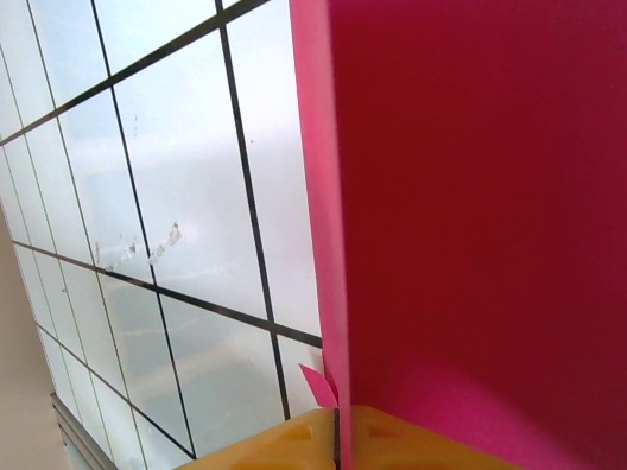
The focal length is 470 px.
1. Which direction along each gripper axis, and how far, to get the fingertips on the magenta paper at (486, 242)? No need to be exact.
3 cm right, 3 cm up and 1 cm forward in the gripper frame.
